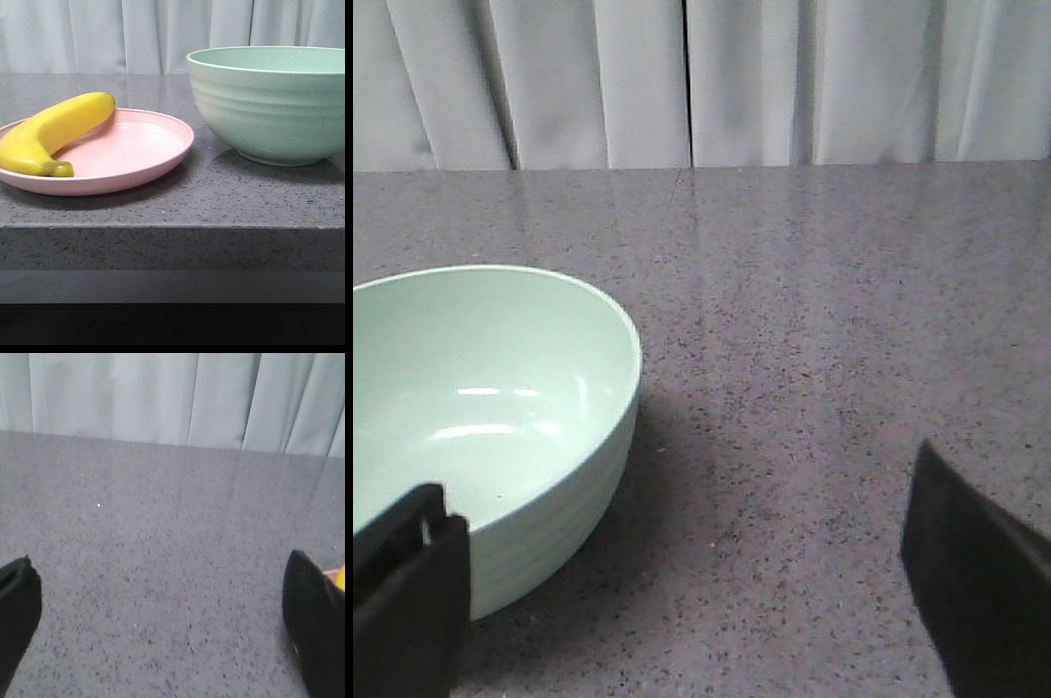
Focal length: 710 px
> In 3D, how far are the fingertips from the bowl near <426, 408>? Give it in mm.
316
